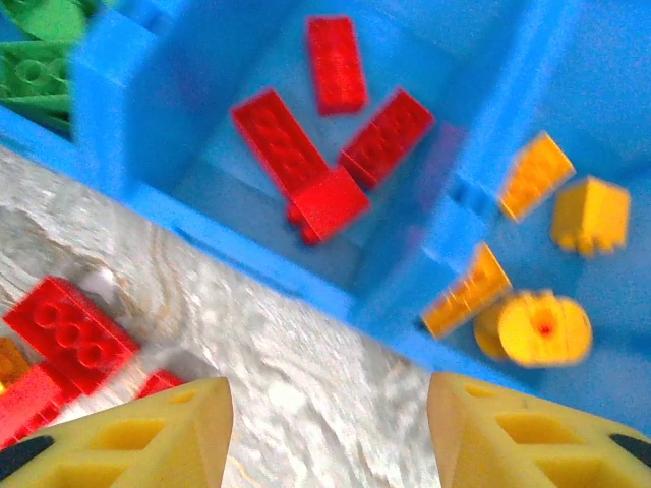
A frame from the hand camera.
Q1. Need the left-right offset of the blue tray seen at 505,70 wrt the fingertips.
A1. right by 8.0 centimeters

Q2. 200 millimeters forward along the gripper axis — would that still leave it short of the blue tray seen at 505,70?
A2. no

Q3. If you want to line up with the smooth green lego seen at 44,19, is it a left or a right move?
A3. left

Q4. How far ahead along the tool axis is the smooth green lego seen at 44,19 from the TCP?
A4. 19.2 centimeters

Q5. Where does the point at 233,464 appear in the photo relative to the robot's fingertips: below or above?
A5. below

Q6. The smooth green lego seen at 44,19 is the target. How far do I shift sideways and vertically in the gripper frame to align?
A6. left by 16.3 centimeters, then up by 9.2 centimeters

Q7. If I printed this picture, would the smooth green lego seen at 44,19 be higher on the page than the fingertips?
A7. yes

